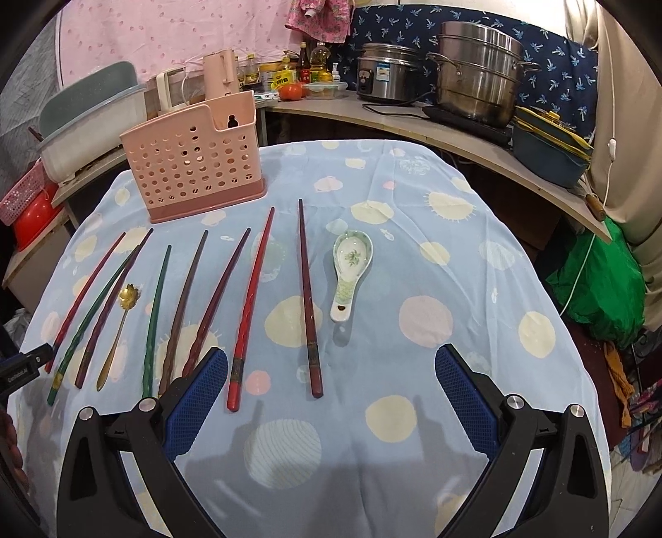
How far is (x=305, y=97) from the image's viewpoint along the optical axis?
0.853m

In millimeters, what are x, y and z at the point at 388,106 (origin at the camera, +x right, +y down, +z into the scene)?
(206, -643, 787)

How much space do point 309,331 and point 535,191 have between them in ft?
1.759

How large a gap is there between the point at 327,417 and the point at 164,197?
339 mm

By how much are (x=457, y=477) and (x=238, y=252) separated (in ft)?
0.912

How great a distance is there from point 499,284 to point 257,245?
255 mm

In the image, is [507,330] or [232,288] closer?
[507,330]

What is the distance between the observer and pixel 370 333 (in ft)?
0.635

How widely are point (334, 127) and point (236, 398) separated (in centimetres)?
86.4

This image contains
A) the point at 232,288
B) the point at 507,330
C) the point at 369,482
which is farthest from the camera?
the point at 232,288

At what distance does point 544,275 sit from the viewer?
552 mm

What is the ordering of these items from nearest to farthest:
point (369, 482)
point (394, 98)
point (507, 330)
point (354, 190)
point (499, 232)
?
point (369, 482), point (507, 330), point (499, 232), point (354, 190), point (394, 98)

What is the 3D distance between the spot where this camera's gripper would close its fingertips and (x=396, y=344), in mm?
75

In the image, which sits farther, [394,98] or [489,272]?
[394,98]

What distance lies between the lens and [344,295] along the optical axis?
19.2 centimetres

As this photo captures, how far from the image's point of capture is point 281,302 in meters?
0.215

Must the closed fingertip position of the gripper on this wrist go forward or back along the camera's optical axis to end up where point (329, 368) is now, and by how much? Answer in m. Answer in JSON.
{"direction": "forward", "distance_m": 0.045}

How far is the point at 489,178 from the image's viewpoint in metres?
0.542

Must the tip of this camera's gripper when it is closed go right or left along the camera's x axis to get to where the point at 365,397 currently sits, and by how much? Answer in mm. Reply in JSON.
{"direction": "right", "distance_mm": 21}

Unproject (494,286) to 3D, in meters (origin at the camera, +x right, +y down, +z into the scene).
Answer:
(0.159, 0.008, 0.218)

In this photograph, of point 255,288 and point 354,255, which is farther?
point 354,255

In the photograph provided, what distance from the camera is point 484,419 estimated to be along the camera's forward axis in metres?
0.064

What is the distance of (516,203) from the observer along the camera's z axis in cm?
52.9

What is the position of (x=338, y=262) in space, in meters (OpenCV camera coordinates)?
(0.005, -0.015, 0.243)

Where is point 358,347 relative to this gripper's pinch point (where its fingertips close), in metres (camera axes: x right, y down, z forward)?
(0.018, 0.014, 0.057)

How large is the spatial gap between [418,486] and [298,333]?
0.142 metres

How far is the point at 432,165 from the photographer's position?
15.24 inches
